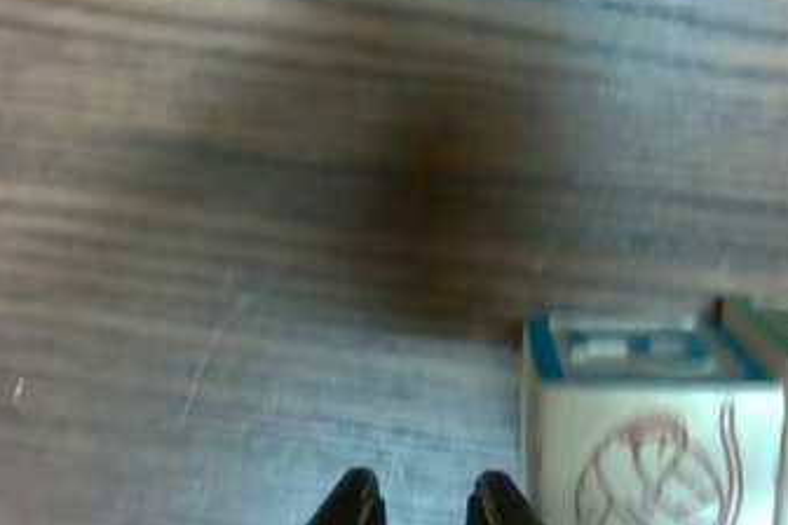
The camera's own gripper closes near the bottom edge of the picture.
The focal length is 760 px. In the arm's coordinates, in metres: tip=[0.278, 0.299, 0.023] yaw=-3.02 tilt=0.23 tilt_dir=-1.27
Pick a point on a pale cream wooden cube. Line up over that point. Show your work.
Pale cream wooden cube: pixel (650, 399)
Spot straight below the gripper: (430, 409)
Error right in the picture ≈ 0.026 m
Error up in the picture ≈ 0.016 m
Picture right, in the arm's axes = (cos(yaw), sin(yaw)) = (cos(-3.02), sin(-3.02)) = (-0.993, -0.121)
Picture up, in the arm's axes = (-sin(yaw), cos(yaw)) = (0.121, -0.993)
Move = error right × picture right + error up × picture up = 0.026 × (-0.993, -0.121) + 0.016 × (0.121, -0.993) = (-0.024, -0.019) m
Goal = tip + move = (0.278, 0.299) + (-0.024, -0.019) = (0.254, 0.280) m
Distance to move = √((-0.024)² + (-0.019)²) = 0.031 m
Lined up before the move (within 0.02 m)? 0.031 ≥ 0.02, so no
